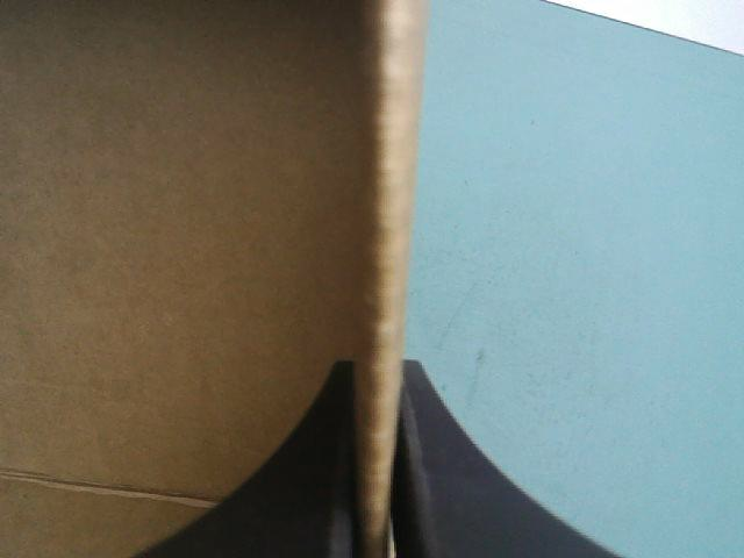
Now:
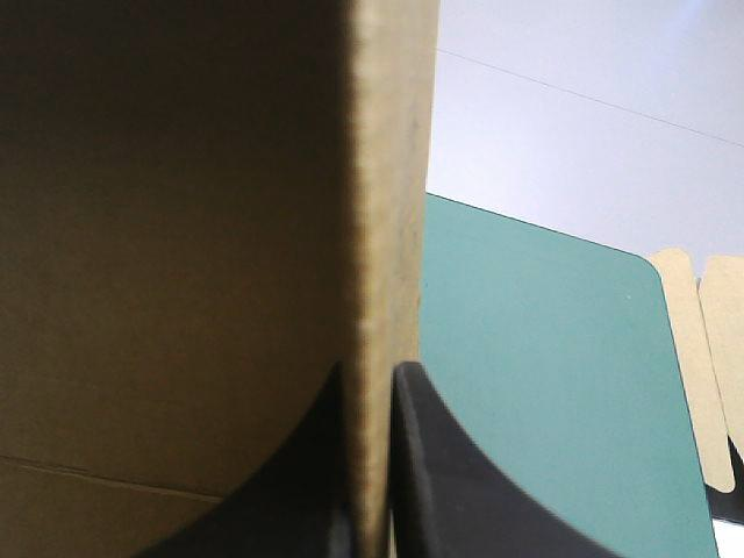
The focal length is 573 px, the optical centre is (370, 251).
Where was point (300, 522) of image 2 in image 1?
on the gripper
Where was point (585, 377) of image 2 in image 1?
[719, 237]
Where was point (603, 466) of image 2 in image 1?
[729, 344]
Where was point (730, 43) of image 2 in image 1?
out of view
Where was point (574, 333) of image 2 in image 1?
[711, 182]
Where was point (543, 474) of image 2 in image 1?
[648, 351]
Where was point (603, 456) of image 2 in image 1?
[731, 332]
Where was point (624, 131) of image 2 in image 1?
out of view
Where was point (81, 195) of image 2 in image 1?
out of view
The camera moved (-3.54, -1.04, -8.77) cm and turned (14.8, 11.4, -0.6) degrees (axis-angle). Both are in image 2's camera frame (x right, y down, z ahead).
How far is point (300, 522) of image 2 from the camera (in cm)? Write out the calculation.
Match in image 1: it moves with the camera, so can't triangulate
Depth ≈ 6.6 cm
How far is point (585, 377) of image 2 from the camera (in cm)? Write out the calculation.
Match in image 1: (719, 237)
Lens distortion: small
Corrected for the turn = (719, 237) rotated by (-14.8, -11.4, 0.6) degrees = (584, 385)
Disparity in y = 385 - 377 = 8 px, too small to triangulate
Depth ≈ 60.8 cm
